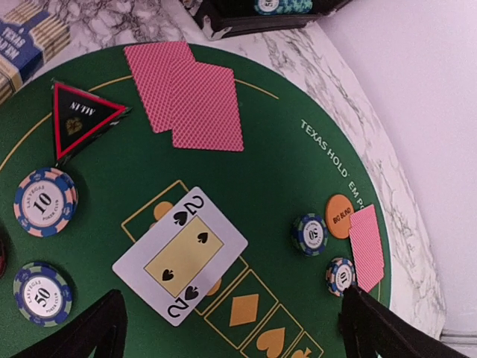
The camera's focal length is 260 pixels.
In image coordinates, the red-backed card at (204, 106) lies on the following side of the gripper: left.
The correct sideways move for the gripper to line up with the red-edged triangle is to the left.
